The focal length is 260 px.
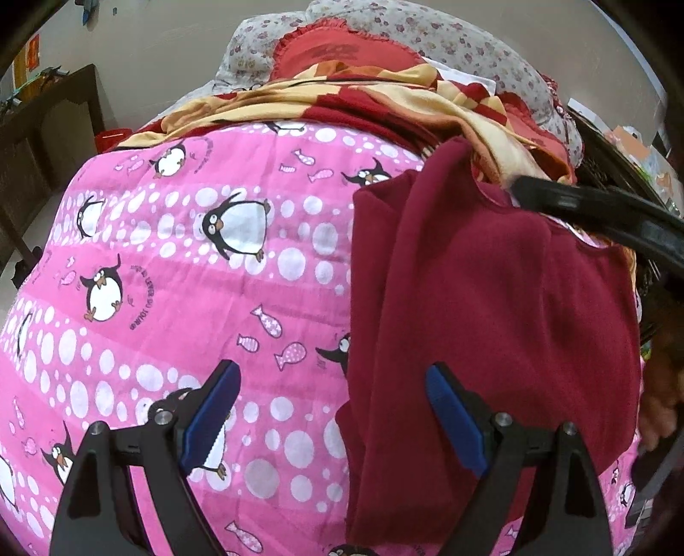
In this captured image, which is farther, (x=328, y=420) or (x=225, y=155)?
(x=225, y=155)

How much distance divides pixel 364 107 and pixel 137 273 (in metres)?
0.25

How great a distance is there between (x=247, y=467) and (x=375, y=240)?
0.464ft

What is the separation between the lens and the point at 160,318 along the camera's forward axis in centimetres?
14.3

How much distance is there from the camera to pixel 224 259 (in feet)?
0.55

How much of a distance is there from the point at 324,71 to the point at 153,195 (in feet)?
1.32

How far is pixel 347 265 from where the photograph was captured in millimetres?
174

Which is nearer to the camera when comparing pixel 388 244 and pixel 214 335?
pixel 388 244

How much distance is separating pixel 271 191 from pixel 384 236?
96 mm

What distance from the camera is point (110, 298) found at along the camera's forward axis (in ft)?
0.45

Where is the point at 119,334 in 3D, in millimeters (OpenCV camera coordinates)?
(-138, 27, 128)

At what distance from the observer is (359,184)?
189 mm

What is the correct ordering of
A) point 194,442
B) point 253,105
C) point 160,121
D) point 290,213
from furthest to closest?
1. point 160,121
2. point 253,105
3. point 290,213
4. point 194,442

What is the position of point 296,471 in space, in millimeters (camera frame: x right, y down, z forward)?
(-19, 99, 120)

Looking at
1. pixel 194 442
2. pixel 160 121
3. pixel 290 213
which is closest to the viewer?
pixel 194 442

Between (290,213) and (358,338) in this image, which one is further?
(290,213)

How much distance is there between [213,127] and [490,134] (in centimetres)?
28.6

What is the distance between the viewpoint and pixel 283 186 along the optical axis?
0.586ft

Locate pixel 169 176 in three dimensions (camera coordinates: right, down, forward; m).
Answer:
(-0.138, -0.100, 0.178)

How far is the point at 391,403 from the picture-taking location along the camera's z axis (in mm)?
105

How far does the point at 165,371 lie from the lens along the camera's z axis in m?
0.13

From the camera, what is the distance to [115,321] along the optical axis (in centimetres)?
13.1

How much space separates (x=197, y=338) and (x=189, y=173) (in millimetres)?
137
